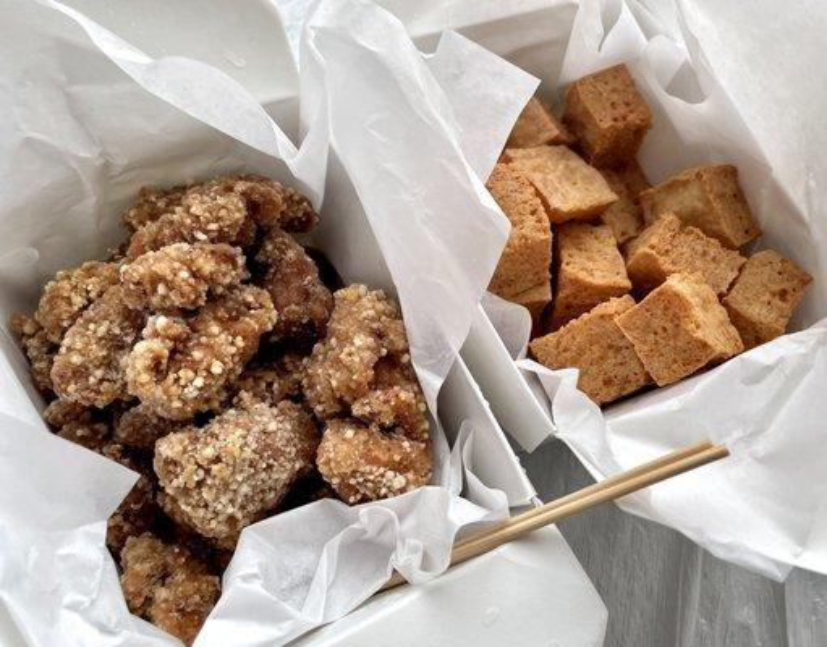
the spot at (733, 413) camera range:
17.5 inches
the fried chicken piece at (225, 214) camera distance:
16.8 inches
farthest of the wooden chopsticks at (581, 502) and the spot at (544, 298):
the spot at (544, 298)
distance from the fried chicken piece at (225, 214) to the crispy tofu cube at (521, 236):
3.7 inches
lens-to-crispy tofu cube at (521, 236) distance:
18.0 inches
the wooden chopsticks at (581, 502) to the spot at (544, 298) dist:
3.4 inches
